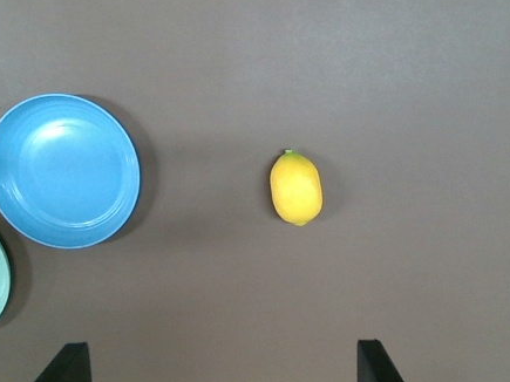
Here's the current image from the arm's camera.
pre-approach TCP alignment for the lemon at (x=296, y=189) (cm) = right: 6.2, up: 0.9
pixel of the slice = No slice visible
